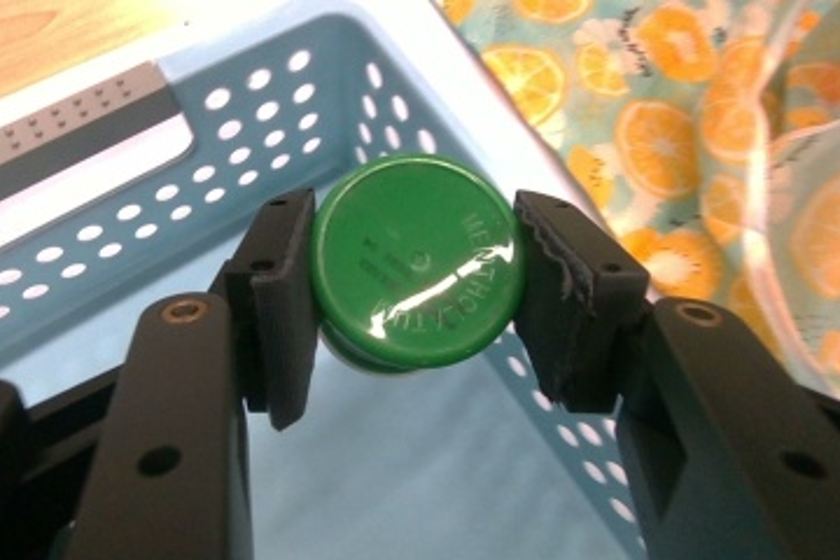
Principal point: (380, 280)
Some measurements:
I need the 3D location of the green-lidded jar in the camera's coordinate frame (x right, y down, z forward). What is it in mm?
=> [6, -3, 87]
